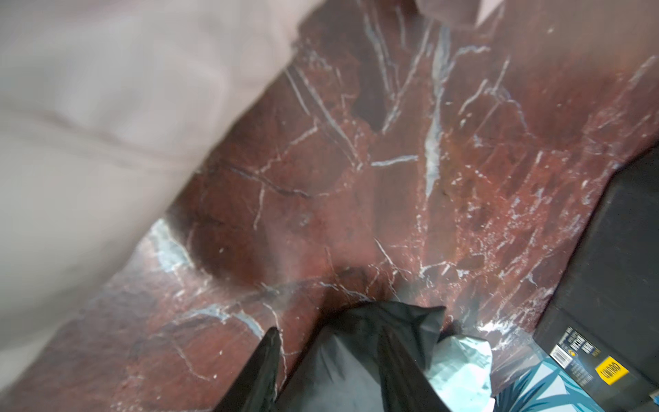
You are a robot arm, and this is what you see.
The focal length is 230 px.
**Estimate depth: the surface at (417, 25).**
6.9 centimeters.

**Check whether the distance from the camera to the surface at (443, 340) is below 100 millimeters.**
Nope.

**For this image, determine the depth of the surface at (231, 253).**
8.3 centimeters.

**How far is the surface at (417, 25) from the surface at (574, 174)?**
16.9 centimeters.

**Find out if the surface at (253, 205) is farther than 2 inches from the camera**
Yep.

